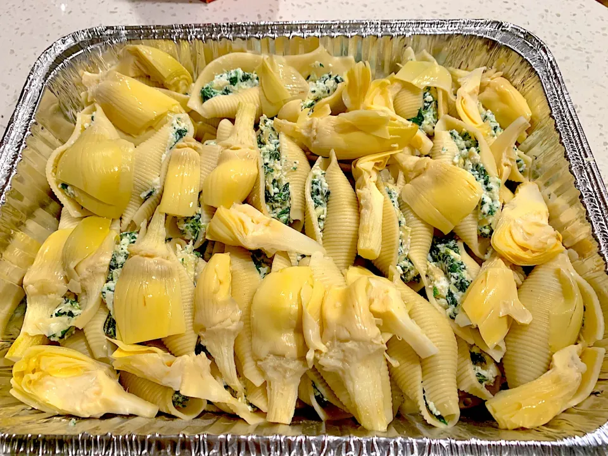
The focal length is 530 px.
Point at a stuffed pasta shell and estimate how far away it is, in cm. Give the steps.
Location: (332, 211)
Edge pixels: (322, 158), (343, 268)
Span in pixels = √((343 - 322)² + (268 - 158)²) = 112 px
True span ≈ 6.1 cm
Depth = focal length · true span / span in pixels = 530 · 6.1 / 112 = 28.9 cm
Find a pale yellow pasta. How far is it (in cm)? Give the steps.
Location: (244, 301)
Edge pixels: (239, 247), (254, 385)
Span in pixels = √((254 - 239)² + (385 - 247)²) = 139 px
True span ≈ 7.1 cm
Depth = focal length · true span / span in pixels = 530 · 7.1 / 139 = 27.1 cm
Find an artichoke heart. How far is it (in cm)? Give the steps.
Location: (282, 335)
Edge pixels: (277, 422), (285, 268)
Span in pixels = √((285 - 277)² + (422 - 268)²) = 154 px
True span ≈ 7.2 cm
Depth = focal length · true span / span in pixels = 530 · 7.2 / 154 = 24.8 cm
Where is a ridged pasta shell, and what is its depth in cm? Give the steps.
Location: (438, 361)
Edge pixels: (401, 282), (455, 424)
Span in pixels = √((455 - 401)² + (424 - 282)²) = 152 px
True span ≈ 7.3 cm
Depth = focal length · true span / span in pixels = 530 · 7.3 / 152 = 25.5 cm
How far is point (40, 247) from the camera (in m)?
0.298
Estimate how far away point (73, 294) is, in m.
0.285
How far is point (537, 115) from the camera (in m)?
0.336
